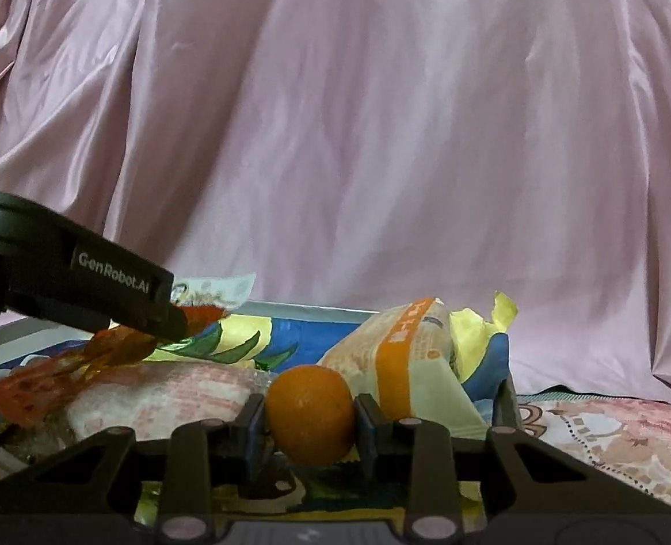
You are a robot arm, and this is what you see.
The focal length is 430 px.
* **camera-to-surface at column 399, row 367 distance:** 6.4 inches.
* **est. distance the surface at column 65, row 169 to the surface at column 507, row 272:** 18.3 inches.
* **the surface at column 53, row 93 depth from viewpoint:** 15.8 inches.
* **the surface at column 65, row 169 distance to camera:** 14.2 inches.
